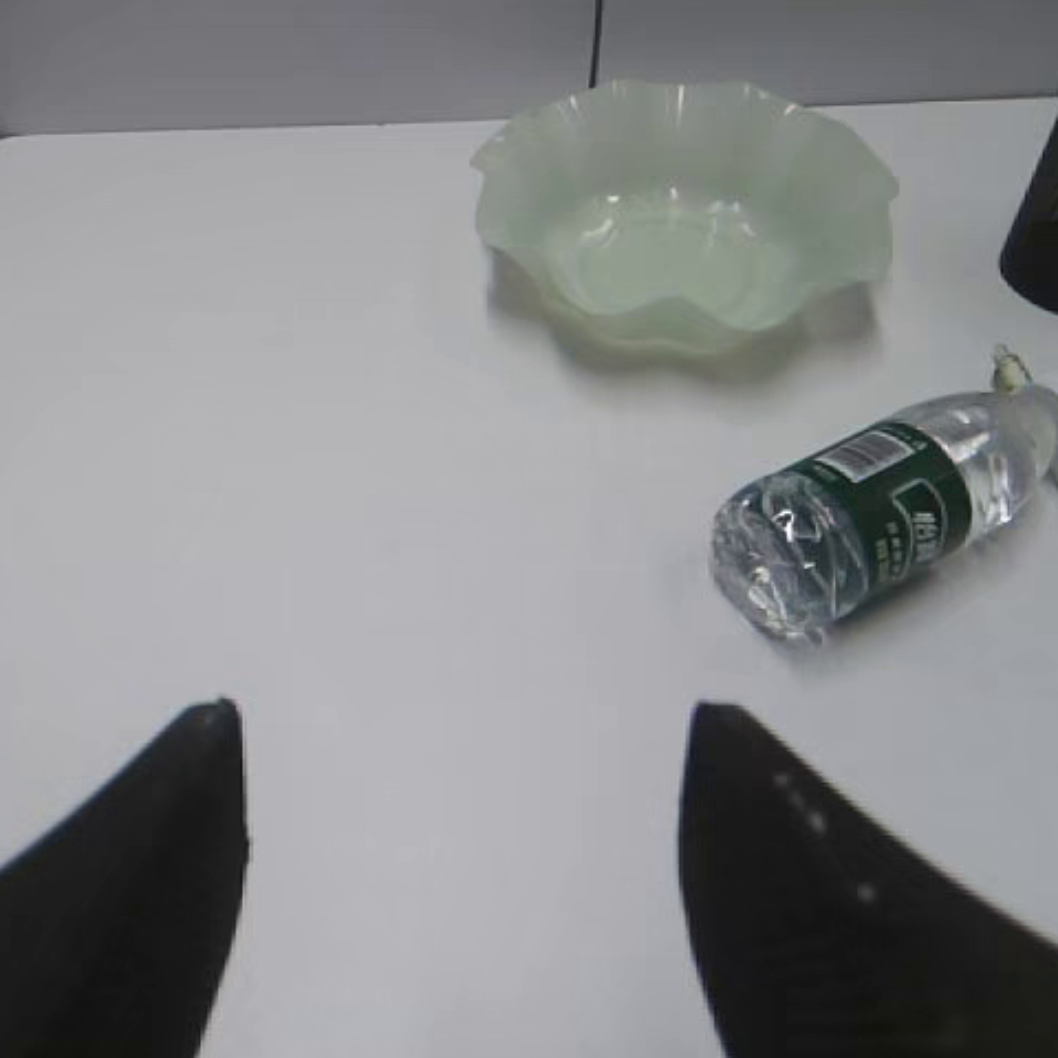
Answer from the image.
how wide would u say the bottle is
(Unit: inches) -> 2.2 inches.
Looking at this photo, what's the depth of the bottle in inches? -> 15.5 inches.
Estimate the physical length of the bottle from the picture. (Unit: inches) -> 6.7 inches.
